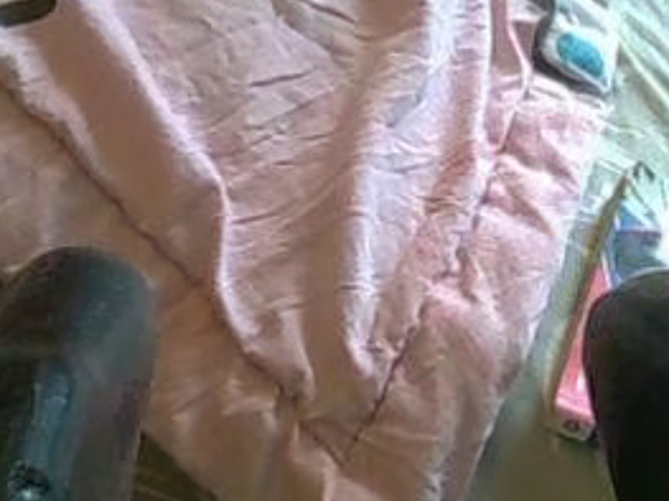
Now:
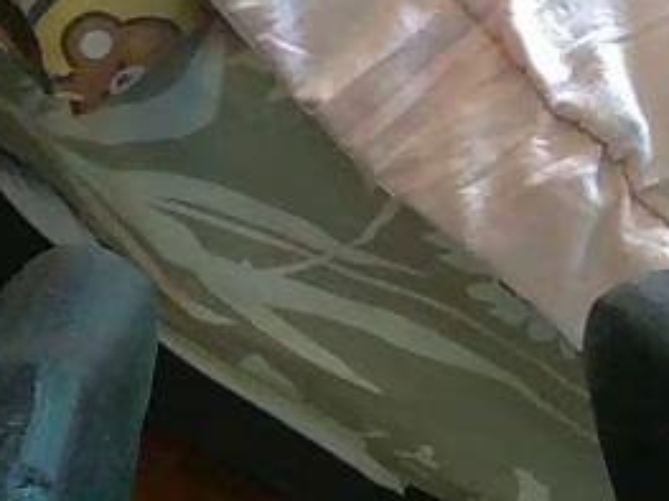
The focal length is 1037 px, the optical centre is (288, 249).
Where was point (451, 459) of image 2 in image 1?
out of view
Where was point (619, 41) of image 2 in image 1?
[297, 307]
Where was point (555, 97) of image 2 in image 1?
[246, 348]
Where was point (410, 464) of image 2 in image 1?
out of view
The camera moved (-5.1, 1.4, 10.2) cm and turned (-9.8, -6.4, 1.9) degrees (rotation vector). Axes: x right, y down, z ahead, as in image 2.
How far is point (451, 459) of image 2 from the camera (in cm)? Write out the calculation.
Match in image 1: out of view, so can't triangulate
Estimated depth ≈ 44.0 cm
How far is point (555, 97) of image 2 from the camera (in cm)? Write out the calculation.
Match in image 1: (246, 348)
Lens distortion: small
With the camera's turn undone = (246, 348) rotated by (9.8, 6.4, -1.9) degrees = (363, 169)
Parallax in x = 363 - 555 = -192 px
Pixels from centre = 363 - 288 = 75 px
Depth = (focal length * move right - pixels from centre * move ahead) / parallax = (1037 * (-5.1) - 75 * 10.2) / (-192) = (-5288.7 - 765) / (-192) = -6053.7 / (-192) = 31.5 cm
